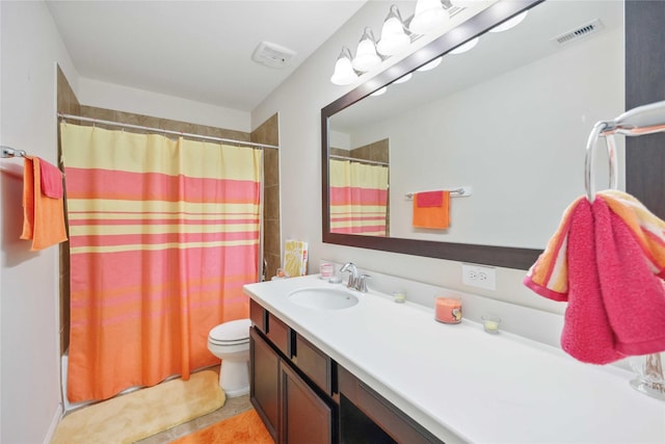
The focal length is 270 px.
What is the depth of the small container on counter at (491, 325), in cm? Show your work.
Edges: (490, 314), (490, 333)
Actual size ≈ 6.6 cm
Apparent size = 333 − 314 = 19 px
Distance from the camera = focal length × actual size ÷ apparent size = 270 × 6.6 ÷ 19 = 93.8 cm
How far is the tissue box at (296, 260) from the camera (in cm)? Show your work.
Edges: (295, 239), (295, 276)
Actual size ≈ 27.9 cm
Apparent size = 276 − 239 = 37 px
Distance from the camera = focal length × actual size ÷ apparent size = 270 × 27.9 ÷ 37 = 203.6 cm
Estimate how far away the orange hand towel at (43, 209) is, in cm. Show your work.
Edges: (39, 157), (39, 251)
Actual size ≈ 39.0 cm
Apparent size = 251 − 157 = 94 px
Distance from the camera = focal length × actual size ÷ apparent size = 270 × 39.0 ÷ 94 = 112.0 cm
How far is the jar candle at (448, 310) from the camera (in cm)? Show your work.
Edges: (434, 310), (461, 310)
Actual size ≈ 10.2 cm
Apparent size = 461 − 434 = 27 px
Distance from the camera = focal length × actual size ÷ apparent size = 270 × 10.2 ÷ 27 = 102.0 cm
